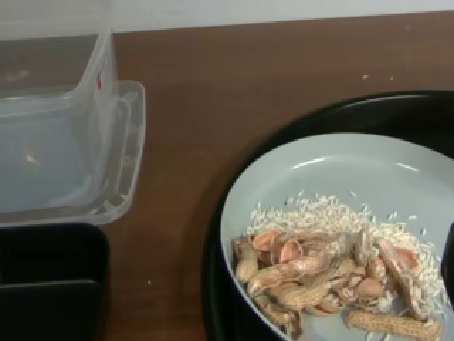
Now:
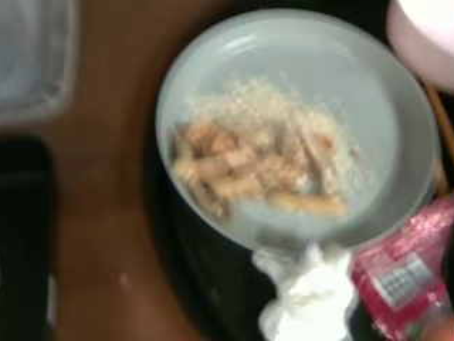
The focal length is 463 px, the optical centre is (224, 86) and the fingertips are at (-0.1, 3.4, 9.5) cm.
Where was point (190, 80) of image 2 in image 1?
[255, 193]
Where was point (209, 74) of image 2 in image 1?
[275, 189]
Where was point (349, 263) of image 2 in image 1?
out of view
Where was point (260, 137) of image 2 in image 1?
[333, 248]
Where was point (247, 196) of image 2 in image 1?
[321, 314]
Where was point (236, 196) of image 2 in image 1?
[307, 312]
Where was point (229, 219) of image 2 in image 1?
[301, 336]
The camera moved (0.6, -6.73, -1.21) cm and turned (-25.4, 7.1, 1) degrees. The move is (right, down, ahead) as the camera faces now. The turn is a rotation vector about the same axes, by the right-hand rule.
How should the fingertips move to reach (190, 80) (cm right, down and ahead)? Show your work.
Match in image 1: (255, 193)
Lens distortion: small
With the camera's turn undone = (255, 193) rotated by (25.4, -7.1, -1) degrees = (197, -16)
Parallax in y = -16 − 80 = -96 px
Pixels from centre = -16 − 86 = -102 px
Depth = (focal length × move down − pixels from centre × move ahead) ÷ parallax = (463 × (-6.73) − (-102) × (-1.21)) ÷ (-96) = (-3115.99 − 123.42) ÷ (-96) = -3239.41 ÷ (-96) = 33.7 cm
Right of the camera = (x − centre x) × depth ÷ focal length = (190 − 224) × 33.7 ÷ 463 = -2.5 cm
Down from the camera = (y − centre y) × depth ÷ focal length = (80 − 86) × 33.7 ÷ 463 = -0.4 cm
Offset = (right, down, depth) − fingertips = (-2.5, -0.4, 33.7) − (-0.1, 3.4, 9.5) = (-2.4, -3.8, 24.2) cm
Between the fingers? no
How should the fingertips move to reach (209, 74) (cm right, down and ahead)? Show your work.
Match in image 1: (275, 189)
Lens distortion: small
With the camera's turn undone = (275, 189) rotated by (25.4, -7.1, -1) degrees = (216, -20)
Parallax in y = -20 − 74 = -94 px
Pixels from centre = -20 − 86 = -106 px
Depth = (focal length × move down − pixels from centre × move ahead) ÷ parallax = (463 × (-6.73) − (-106) × (-1.21)) ÷ (-94) = (-3115.99 − 128.26) ÷ (-94) = -3244.25 ÷ (-94) = 34.5 cm
Right of the camera = (x − centre x) × depth ÷ focal length = (209 − 224) × 34.5 ÷ 463 = -1.1 cm
Down from the camera = (y − centre y) × depth ÷ focal length = (74 − 86) × 34.5 ÷ 463 = -0.9 cm
Offset = (right, down, depth) − fingertips = (-1.1, -0.9, 34.5) − (-0.1, 3.4, 9.5) = (-1.0, -4.3, 25.0) cm
Between the fingers? no
